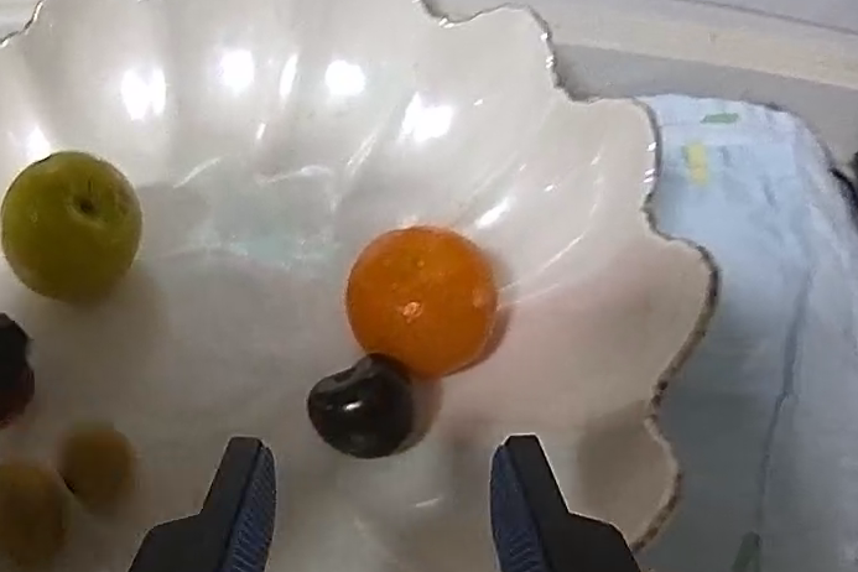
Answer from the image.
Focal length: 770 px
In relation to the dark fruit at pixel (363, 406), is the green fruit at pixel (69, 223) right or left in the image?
Left.
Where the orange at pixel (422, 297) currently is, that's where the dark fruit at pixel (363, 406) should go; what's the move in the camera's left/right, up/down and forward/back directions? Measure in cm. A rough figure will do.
2 centimeters to the right; 3 centimeters up; 1 centimeter forward.
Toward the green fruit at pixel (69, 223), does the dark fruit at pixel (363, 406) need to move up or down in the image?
Up.
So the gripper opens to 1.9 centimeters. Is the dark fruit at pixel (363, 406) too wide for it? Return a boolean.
True
